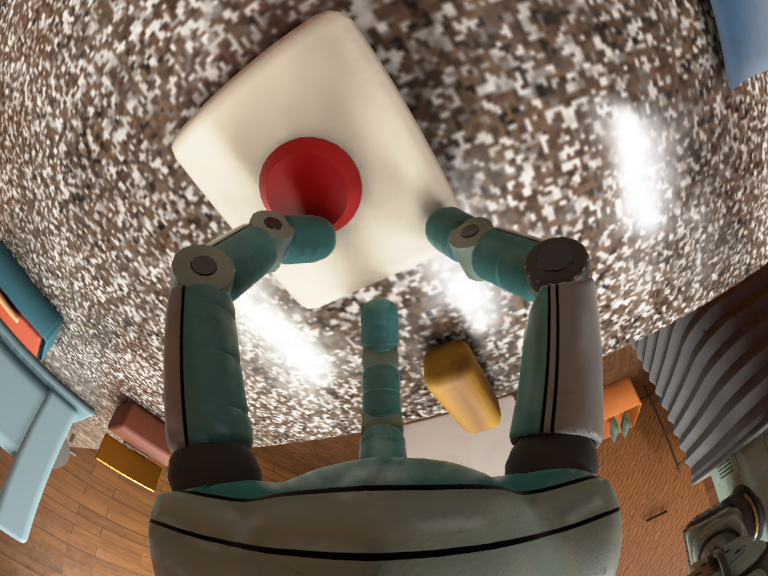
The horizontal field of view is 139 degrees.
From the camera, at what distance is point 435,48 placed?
109mm

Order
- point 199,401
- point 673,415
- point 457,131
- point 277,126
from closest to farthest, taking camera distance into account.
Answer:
1. point 199,401
2. point 277,126
3. point 457,131
4. point 673,415

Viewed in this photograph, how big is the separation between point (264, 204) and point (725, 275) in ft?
1.219

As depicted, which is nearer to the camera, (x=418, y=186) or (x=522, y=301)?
(x=418, y=186)

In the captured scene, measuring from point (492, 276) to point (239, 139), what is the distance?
0.109 meters

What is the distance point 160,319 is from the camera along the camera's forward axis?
225 millimetres

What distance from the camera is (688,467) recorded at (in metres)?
1.395

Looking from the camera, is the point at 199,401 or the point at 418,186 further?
the point at 418,186

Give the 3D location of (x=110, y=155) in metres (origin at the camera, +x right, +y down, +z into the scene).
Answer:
(-0.173, -0.084, 0.135)

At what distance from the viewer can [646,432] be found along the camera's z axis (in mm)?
1854

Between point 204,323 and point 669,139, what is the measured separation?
233 mm

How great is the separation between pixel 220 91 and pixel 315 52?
43mm

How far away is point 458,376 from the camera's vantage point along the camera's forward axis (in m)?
0.195

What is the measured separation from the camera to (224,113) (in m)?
0.102

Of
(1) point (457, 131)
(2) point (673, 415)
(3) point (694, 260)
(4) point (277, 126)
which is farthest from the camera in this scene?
(2) point (673, 415)

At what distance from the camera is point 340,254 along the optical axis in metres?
0.144

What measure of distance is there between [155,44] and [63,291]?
0.281m

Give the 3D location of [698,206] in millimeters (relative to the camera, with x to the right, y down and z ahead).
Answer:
(220, -57, 138)

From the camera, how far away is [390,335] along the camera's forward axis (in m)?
0.145

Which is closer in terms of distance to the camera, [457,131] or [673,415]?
[457,131]

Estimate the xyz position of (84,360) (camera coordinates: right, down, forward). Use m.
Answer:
(-0.421, 0.102, 0.296)

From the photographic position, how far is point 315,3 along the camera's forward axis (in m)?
0.096

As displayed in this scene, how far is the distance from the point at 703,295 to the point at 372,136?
0.316m
